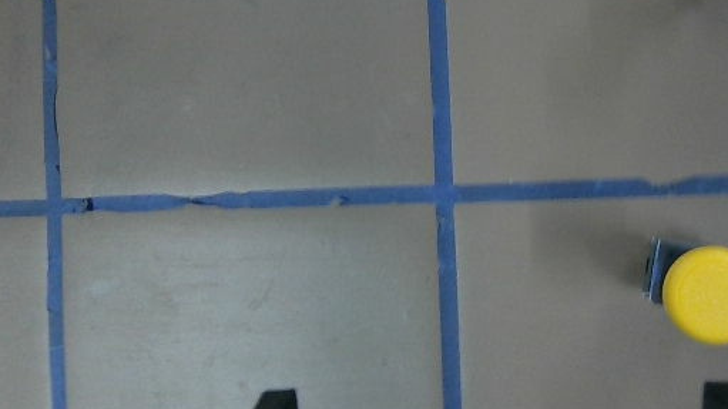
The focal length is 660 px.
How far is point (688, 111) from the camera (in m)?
0.338
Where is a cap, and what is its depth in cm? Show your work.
Pixel: (715, 297)
Opposite edges: (714, 247), (714, 344)
Apparent span = 344 - 247 = 97 px
Real span ~ 3.8 cm
Depth = focal length * real span / apparent span = 660 * 3.8 / 97 = 25.9 cm
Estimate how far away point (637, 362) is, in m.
0.340
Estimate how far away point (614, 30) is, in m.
0.345
